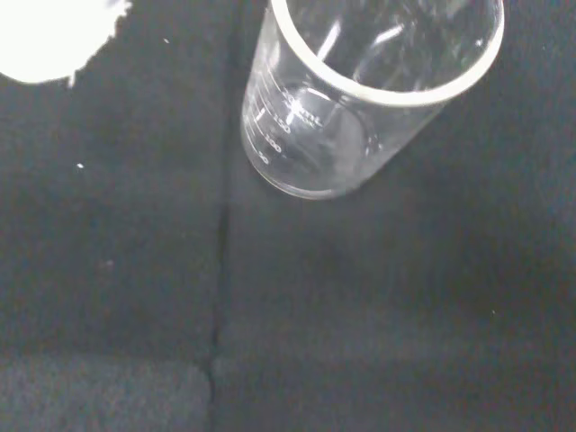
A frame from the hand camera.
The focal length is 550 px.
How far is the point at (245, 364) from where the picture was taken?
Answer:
21.2 centimetres.
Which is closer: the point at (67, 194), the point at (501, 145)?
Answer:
The point at (67, 194).
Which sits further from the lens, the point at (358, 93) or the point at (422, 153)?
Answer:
The point at (422, 153).
